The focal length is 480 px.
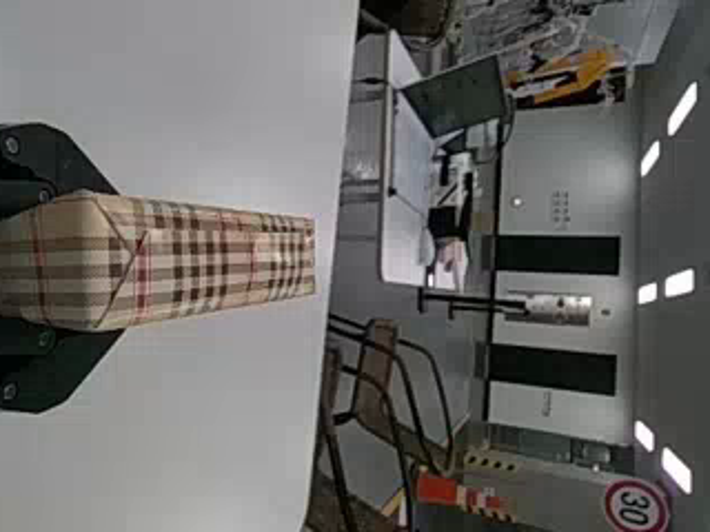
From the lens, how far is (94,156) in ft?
0.829

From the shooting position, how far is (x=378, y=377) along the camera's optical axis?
6.243 feet

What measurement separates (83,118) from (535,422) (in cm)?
1018.5

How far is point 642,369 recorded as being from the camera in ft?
27.053

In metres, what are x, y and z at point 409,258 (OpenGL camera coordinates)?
(0.142, 0.021, -1.303)

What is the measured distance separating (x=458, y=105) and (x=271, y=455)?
41.92 inches

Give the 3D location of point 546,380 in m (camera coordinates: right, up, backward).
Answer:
(3.620, -2.176, -9.421)

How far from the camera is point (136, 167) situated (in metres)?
0.282

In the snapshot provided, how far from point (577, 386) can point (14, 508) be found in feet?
33.440

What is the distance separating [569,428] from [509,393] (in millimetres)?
1168

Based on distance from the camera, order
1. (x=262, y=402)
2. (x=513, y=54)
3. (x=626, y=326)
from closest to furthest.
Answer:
(x=262, y=402) < (x=513, y=54) < (x=626, y=326)

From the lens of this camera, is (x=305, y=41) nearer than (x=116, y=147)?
No

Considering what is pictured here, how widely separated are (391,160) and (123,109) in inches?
35.01

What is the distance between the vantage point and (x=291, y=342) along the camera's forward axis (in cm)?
48.0

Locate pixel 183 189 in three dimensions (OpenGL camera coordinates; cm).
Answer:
(-11.8, 5.2, -32.1)

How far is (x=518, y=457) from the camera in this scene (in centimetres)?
753.4

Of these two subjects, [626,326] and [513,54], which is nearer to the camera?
[513,54]

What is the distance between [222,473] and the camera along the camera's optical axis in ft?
1.243

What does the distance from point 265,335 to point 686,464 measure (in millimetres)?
7048

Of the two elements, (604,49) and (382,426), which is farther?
(604,49)

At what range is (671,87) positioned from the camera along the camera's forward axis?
23.174 feet

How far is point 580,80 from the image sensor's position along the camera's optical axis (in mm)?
5960

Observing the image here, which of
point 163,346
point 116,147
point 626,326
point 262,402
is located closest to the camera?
point 116,147
